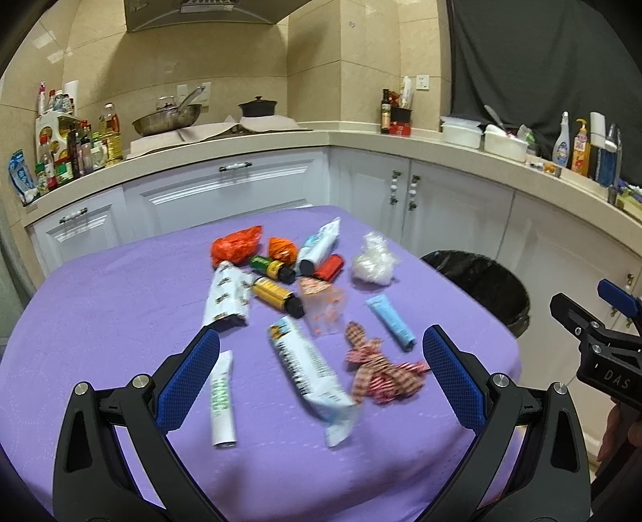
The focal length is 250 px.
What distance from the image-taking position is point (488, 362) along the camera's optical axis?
202 mm

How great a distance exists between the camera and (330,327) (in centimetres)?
25.6

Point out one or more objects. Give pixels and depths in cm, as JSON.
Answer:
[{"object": "purple tablecloth", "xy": [120, 301], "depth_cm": 26.9}]

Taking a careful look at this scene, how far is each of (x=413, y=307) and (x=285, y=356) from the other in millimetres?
163

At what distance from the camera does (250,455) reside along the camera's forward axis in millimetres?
135

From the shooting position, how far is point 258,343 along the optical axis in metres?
0.23

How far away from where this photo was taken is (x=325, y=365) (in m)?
0.20

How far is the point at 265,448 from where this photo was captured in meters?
0.14

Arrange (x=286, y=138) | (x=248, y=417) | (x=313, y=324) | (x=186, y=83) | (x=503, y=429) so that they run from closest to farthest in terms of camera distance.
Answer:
(x=503, y=429), (x=248, y=417), (x=313, y=324), (x=286, y=138), (x=186, y=83)

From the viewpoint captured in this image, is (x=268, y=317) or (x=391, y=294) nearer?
(x=268, y=317)

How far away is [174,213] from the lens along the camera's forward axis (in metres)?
0.71

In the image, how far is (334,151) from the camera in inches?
37.46

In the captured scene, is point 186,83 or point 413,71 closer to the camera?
point 186,83

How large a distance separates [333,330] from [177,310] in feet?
0.63

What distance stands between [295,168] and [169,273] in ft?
2.31

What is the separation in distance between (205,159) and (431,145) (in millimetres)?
687

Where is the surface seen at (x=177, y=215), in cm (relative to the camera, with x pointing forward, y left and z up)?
(71.5, 48.5, 15.0)

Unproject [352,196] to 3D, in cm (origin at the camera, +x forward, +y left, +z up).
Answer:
(96.8, -11.9, 25.3)
